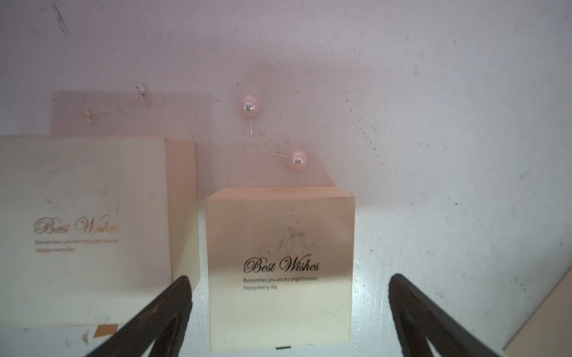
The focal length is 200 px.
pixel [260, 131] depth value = 134mm
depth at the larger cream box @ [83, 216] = 99mm
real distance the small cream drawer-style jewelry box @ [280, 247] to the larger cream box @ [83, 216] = 99mm
